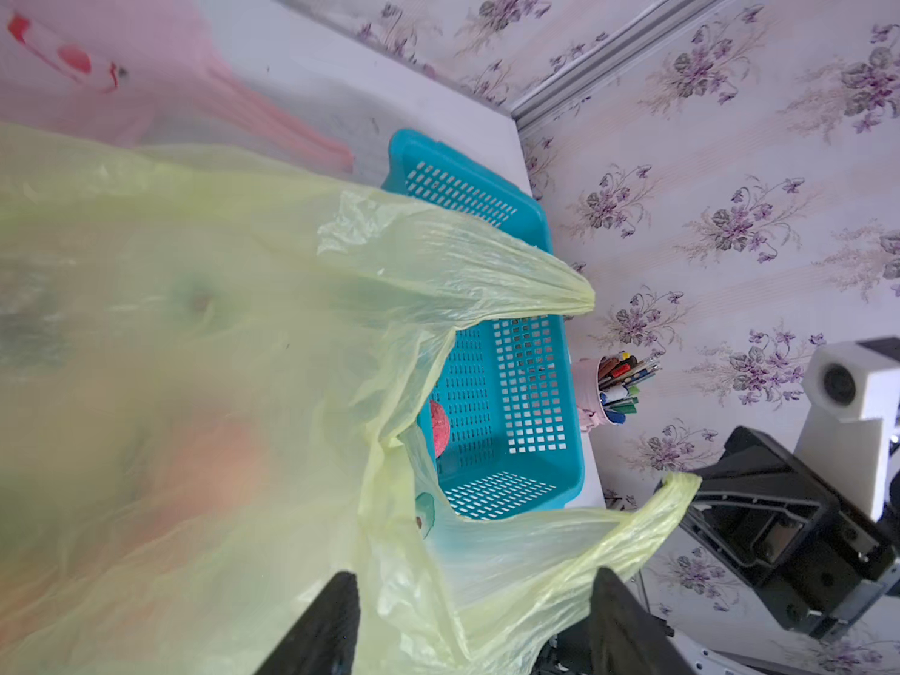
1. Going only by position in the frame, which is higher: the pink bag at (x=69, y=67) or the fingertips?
The pink bag at (x=69, y=67) is higher in the frame.
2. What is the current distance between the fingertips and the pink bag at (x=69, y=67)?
15.7 inches away.
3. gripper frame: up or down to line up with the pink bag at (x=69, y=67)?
Shift up.
